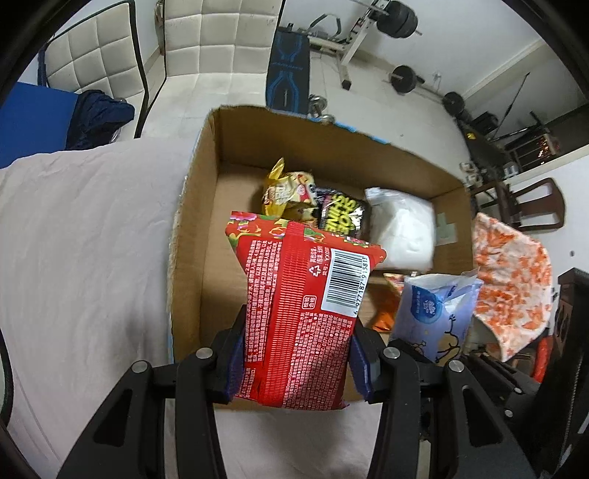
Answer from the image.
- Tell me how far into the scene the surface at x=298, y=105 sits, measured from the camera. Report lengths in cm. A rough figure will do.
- Its depth is about 105 centimetres.
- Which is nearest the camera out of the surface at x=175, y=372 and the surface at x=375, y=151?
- That's the surface at x=175, y=372.
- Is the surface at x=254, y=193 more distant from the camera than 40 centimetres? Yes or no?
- No.
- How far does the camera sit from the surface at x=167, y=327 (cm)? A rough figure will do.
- I'd estimate 23 centimetres.
